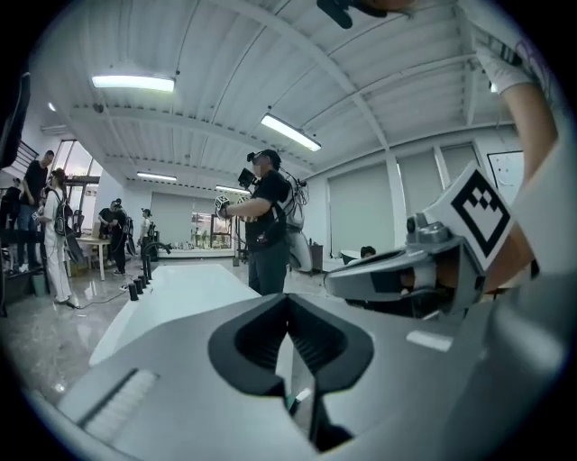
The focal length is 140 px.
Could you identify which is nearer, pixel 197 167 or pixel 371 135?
pixel 371 135

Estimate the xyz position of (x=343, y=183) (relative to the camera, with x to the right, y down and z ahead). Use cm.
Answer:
(141.3, -117.5, 312.1)

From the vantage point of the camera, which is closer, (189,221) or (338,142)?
(338,142)

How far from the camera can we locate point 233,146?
8.395 feet

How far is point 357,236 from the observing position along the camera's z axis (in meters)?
2.874

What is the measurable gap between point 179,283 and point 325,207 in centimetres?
324.7

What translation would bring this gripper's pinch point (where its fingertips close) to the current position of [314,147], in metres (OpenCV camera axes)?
(0.474, -1.527, 2.043)

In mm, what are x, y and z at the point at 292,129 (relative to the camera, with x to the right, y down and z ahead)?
(85, -1505, 1739)

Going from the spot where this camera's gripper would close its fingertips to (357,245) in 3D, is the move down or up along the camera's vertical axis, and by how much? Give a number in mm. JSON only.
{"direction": "down", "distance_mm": 284}

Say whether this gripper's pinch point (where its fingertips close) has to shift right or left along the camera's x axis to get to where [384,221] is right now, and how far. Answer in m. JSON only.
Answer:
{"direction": "right", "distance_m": 1.998}

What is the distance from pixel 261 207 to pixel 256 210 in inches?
1.26

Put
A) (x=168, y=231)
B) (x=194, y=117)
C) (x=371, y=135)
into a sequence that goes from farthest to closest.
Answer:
1. (x=168, y=231)
2. (x=371, y=135)
3. (x=194, y=117)

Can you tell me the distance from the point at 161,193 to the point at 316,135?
16.162 feet

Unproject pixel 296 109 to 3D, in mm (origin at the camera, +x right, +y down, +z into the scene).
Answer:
(142, -1851, 1663)

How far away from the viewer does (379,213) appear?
252.0 centimetres

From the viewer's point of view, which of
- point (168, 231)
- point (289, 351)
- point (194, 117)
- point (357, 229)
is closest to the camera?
point (289, 351)

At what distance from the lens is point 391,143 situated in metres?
1.921

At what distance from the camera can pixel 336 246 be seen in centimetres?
325.1

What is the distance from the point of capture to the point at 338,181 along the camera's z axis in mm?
3233

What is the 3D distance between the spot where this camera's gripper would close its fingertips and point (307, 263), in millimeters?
1045

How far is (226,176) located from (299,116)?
280.1 cm

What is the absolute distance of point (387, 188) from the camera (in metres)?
2.380

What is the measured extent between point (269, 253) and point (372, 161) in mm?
2983

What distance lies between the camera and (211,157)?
2.862m

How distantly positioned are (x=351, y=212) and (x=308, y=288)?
195.3cm

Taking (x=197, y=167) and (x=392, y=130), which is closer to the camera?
(x=392, y=130)

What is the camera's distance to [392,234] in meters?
2.311
